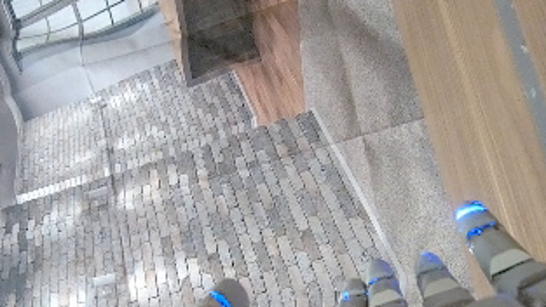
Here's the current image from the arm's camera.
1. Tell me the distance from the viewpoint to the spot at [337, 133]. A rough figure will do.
22in
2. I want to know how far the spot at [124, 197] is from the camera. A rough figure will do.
25in
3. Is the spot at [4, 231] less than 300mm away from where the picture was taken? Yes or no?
No
